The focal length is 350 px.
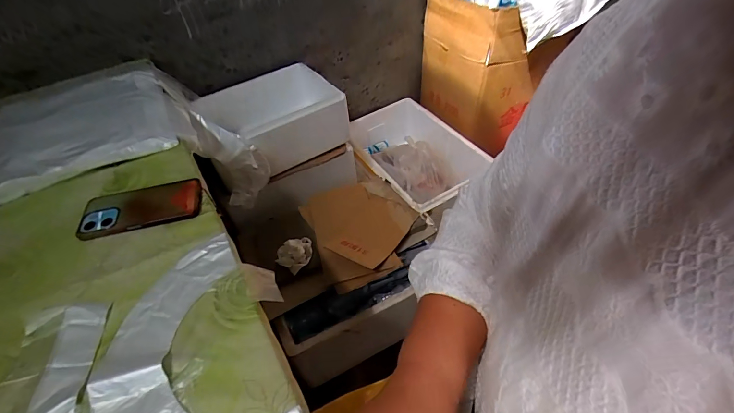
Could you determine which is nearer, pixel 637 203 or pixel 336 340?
pixel 637 203

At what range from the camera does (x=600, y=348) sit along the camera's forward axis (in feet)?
0.55

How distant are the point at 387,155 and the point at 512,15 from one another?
0.58 metres

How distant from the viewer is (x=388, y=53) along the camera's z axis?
4.300 feet

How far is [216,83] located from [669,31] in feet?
3.27

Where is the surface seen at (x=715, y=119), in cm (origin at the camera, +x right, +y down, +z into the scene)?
(14.5, -3.6, 14.5)

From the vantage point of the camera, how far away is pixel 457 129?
4.352 feet

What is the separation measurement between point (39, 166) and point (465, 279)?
2.123 feet

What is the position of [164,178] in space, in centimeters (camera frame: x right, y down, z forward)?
(-32.3, -4.5, 55.5)

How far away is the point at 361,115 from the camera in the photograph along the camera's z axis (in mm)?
1415

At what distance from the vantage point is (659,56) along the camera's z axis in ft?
0.53

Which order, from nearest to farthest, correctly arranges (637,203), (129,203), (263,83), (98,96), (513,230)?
(637,203)
(513,230)
(129,203)
(98,96)
(263,83)

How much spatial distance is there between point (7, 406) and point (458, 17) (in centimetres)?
130.6

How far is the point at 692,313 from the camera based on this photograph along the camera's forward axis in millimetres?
142

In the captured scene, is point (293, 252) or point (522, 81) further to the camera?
point (522, 81)

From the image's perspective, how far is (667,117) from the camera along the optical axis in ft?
0.52

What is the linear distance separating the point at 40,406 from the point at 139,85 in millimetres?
578

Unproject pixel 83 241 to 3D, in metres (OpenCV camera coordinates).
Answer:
(-0.389, 0.048, 0.478)

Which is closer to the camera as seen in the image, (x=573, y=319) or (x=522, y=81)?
(x=573, y=319)

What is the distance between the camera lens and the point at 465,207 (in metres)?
0.38

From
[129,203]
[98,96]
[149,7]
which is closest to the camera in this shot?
[129,203]

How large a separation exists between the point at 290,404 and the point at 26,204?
52.4 cm

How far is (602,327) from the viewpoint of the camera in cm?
17.0
